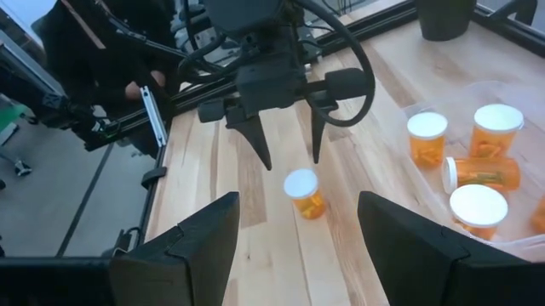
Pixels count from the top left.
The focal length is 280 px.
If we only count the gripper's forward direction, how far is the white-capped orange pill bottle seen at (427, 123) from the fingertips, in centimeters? 24.4 cm ahead.
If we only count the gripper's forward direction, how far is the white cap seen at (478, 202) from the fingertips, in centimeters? 13.5 cm ahead.
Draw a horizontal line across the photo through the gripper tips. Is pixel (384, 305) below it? Yes.
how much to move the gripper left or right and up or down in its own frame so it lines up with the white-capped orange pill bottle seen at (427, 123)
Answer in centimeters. Move the gripper 18.2 cm right and 3.0 cm down.
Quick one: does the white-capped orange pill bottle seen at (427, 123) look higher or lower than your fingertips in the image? The white-capped orange pill bottle seen at (427, 123) is higher in the image.
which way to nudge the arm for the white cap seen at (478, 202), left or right I'd say right.
